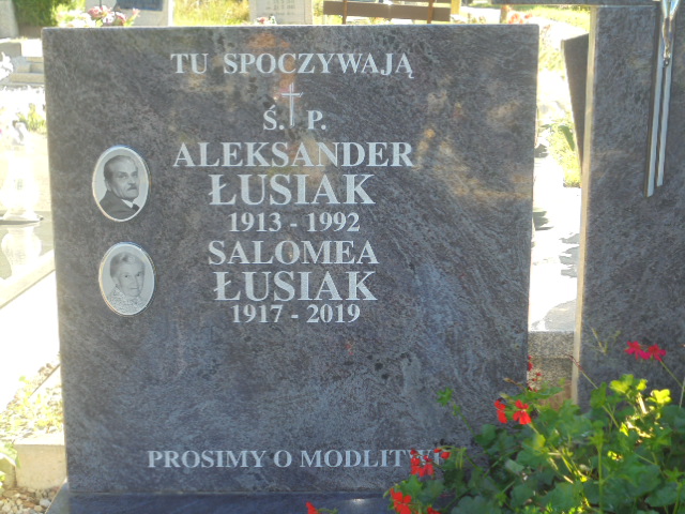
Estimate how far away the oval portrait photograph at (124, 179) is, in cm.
175.5
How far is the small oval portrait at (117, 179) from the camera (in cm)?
175.5
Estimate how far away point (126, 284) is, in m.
1.78
